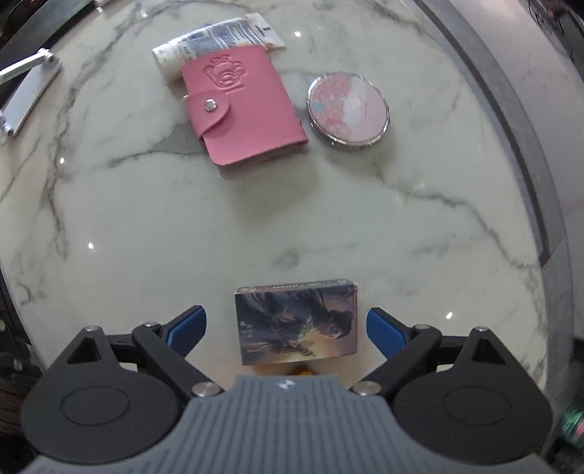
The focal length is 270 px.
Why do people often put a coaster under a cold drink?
It catches the condensation so the surface underneath doesn't get wet or marked.

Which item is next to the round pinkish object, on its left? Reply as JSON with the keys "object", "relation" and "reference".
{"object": "pink wallet-like case", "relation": "next to", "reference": "round pinkish object"}

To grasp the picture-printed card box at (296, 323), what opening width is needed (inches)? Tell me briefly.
2.0 inches

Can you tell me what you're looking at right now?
I'm looking down at a pale marble-patterned surface holding a pink wallet-like case with a snap, a pale tube and a round pinkish item, with a small brownish rectangular item between my dark gripper fingers.

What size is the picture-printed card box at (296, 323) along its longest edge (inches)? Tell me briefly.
close to 3.0 inches

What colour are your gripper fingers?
Dark grey to black

